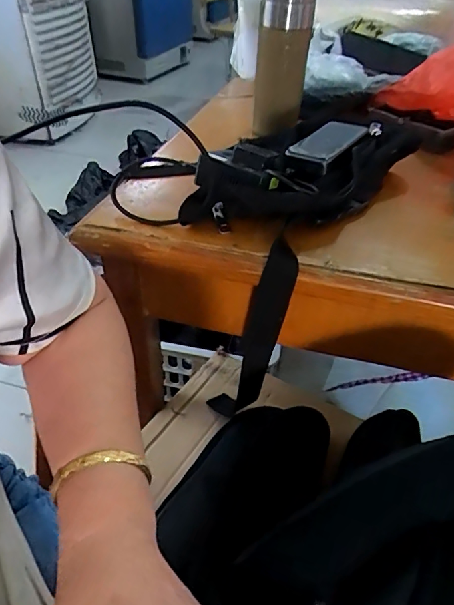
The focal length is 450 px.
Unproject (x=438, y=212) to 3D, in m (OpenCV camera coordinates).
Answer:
(0.231, -0.098, 0.492)

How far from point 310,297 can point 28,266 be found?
0.811 ft

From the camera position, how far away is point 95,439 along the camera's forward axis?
0.924ft

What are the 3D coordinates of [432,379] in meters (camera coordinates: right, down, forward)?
(0.392, 0.147, 0.860)

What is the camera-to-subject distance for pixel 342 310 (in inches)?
16.66

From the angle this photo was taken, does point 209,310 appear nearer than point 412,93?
Yes

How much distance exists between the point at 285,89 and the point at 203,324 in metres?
0.358

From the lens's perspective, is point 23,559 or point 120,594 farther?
point 23,559

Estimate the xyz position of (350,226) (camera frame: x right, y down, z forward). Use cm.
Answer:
(12.4, -7.6, 45.5)

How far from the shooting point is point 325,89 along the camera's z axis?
702mm

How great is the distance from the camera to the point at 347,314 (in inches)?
16.86

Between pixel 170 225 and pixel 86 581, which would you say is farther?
pixel 170 225

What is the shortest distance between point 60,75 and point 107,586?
206.2cm

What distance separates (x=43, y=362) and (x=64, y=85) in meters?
1.987

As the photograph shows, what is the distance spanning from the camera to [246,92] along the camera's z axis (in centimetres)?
75.3

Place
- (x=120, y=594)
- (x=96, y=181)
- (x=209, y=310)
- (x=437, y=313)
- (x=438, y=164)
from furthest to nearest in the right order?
(x=96, y=181) → (x=438, y=164) → (x=209, y=310) → (x=437, y=313) → (x=120, y=594)

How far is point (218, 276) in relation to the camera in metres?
0.439

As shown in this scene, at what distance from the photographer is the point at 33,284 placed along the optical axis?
277 millimetres

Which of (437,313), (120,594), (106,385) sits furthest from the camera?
(437,313)

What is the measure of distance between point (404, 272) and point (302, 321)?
110mm

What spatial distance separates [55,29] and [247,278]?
1.993 meters

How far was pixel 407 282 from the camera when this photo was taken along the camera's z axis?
0.396 metres

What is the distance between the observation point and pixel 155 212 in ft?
1.555
